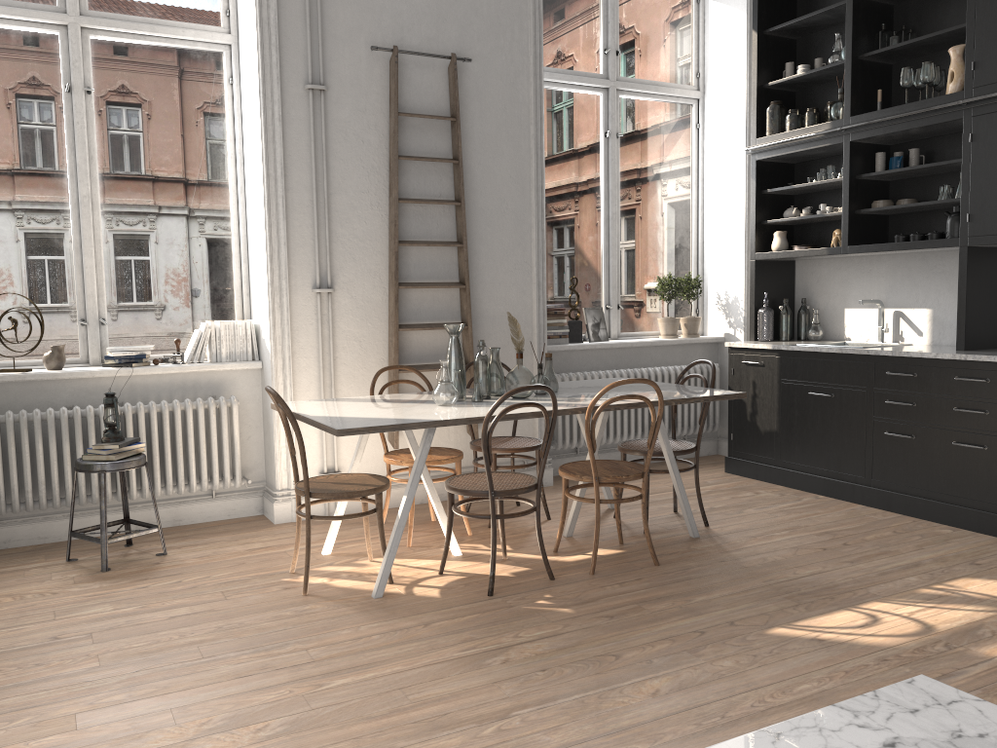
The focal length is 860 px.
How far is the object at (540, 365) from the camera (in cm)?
456.3
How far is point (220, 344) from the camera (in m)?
5.160
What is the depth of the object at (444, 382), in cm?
417.7
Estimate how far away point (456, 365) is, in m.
4.401
